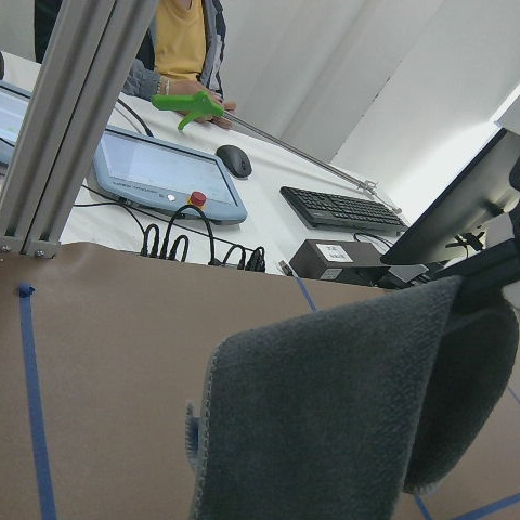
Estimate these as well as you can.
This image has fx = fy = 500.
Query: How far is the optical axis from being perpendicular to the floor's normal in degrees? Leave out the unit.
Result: 32
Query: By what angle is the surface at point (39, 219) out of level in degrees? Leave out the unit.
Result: 90
